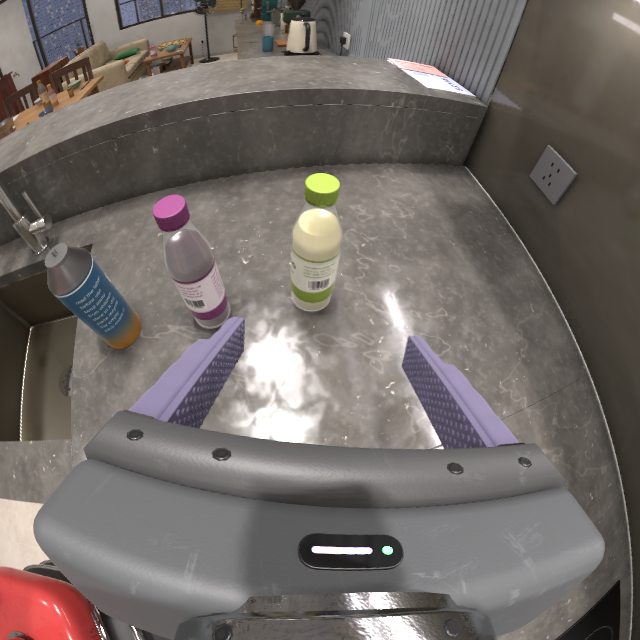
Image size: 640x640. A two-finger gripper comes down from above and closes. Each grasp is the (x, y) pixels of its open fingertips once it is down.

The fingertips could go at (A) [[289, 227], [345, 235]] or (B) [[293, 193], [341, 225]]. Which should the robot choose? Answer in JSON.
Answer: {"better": "B", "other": "misses"}

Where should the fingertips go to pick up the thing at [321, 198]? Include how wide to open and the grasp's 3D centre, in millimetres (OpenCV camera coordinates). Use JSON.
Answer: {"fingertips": [[294, 203], [346, 208]], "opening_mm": 54, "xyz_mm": [0, -119, 308]}

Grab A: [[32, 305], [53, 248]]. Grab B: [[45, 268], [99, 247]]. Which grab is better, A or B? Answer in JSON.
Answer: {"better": "B", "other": "misses"}

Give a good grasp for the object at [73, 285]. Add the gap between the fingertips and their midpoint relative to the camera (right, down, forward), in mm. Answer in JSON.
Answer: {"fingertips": [[44, 268], [99, 255]], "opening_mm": 87, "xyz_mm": [-286, -66, 272]}

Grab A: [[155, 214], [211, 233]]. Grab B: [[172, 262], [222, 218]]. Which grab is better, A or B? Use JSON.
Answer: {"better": "A", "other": "slips"}

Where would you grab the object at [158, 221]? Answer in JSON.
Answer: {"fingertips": [[152, 239], [201, 217]]}

